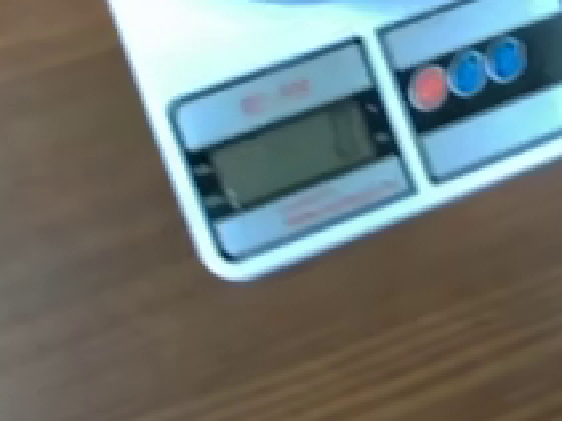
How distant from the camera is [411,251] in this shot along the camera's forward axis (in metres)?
0.303

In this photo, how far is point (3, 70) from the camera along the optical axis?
298mm

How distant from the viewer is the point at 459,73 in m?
0.286

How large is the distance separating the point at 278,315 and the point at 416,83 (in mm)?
91

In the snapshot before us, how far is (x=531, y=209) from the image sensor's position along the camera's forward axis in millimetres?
306

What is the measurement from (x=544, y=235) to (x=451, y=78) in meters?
0.068

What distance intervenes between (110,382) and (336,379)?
74 millimetres

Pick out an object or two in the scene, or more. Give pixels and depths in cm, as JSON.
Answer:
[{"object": "blue button", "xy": [470, 75], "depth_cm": 28.6}, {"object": "scale", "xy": [392, 126], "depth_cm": 28.5}]

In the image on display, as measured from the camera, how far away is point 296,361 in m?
0.299

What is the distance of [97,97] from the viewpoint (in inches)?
11.79

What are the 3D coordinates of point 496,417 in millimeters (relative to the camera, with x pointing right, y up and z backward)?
(75, -71, -302)

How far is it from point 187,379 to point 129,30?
0.116 meters

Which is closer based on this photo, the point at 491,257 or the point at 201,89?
the point at 201,89

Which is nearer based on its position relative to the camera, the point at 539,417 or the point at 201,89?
the point at 201,89

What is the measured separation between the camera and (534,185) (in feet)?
1.004

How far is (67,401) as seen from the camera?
0.294m

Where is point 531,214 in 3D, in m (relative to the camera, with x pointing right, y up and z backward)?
(0.090, -0.001, -0.305)
